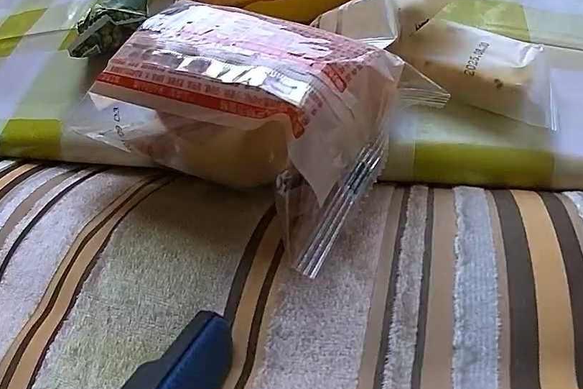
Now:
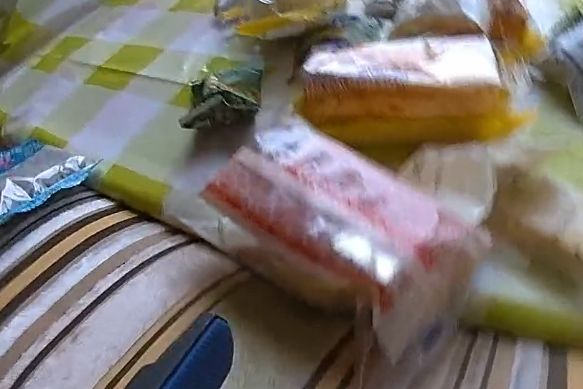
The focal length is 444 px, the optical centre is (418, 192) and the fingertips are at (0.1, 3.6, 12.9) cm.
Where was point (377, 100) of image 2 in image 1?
out of view
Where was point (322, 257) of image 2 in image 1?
[223, 99]
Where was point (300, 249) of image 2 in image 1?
[199, 101]
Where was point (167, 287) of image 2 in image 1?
[75, 216]
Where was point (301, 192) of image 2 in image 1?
[194, 47]
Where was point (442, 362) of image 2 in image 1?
[377, 218]
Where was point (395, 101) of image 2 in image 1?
out of view
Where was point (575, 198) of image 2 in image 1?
[484, 35]
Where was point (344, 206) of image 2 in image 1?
[241, 48]
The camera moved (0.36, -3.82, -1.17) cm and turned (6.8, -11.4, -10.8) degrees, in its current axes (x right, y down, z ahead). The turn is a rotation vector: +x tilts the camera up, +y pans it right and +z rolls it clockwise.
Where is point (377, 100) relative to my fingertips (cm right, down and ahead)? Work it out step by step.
In image 1: out of view, so can't triangulate
Estimated depth ≈ 20.9 cm
Right of the camera = (x − centre x) × depth ÷ focal length = (377 − 418) × 20.9 ÷ 444 = -1.9 cm
Down from the camera = (y − centre y) × depth ÷ focal length = (100 − 192) × 20.9 ÷ 444 = -4.3 cm
Offset = (right, down, depth) − fingertips = (-1.9, -4.3, 20.9) − (0.1, 3.6, 12.9) = (-2.0, -7.9, 8.0) cm
Between the fingers? no
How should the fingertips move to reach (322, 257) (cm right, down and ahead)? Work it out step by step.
In image 1: (223, 99)
Lens distortion: too large to triangulate
Estimated depth ≈ 13.6 cm
Right of the camera = (x − centre x) × depth ÷ focal length = (322 − 418) × 13.6 ÷ 444 = -2.9 cm
Down from the camera = (y − centre y) × depth ÷ focal length = (257 − 192) × 13.6 ÷ 444 = 2.0 cm
Offset = (right, down, depth) − fingertips = (-2.9, 2.0, 13.6) − (0.1, 3.6, 12.9) = (-3.0, -1.6, 0.7) cm
Between the fingers? maybe
